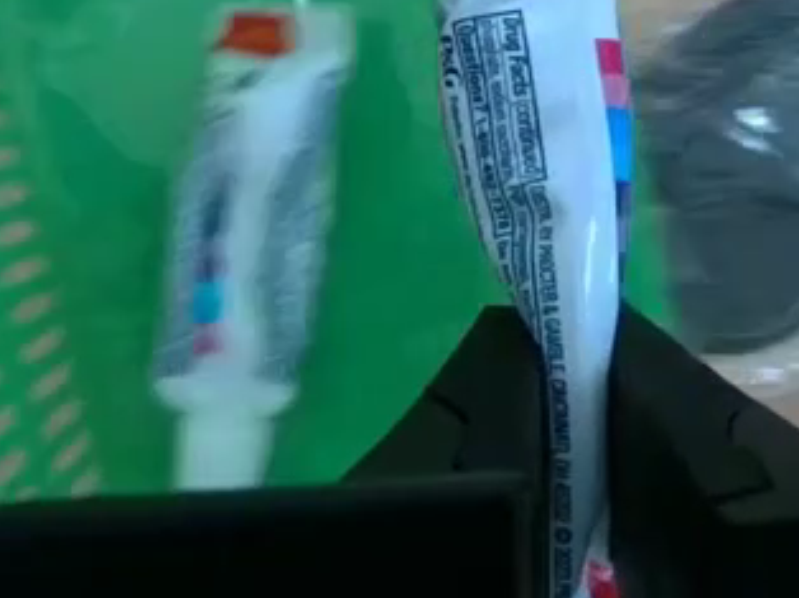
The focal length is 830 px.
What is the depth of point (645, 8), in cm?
19.8
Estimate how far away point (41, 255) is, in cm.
16.6
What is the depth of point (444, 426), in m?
0.069
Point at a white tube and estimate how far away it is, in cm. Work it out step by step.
Pixel: (533, 80)
Endpoints: (474, 215), (621, 196)
Apparent size = sqrt((621 - 474)**2 + (215 - 196)**2) = 148 px
Real size ~ 1.6 cm
Distance = focal length * real size / apparent size = 830 * 1.6 / 148 = 9.0 cm
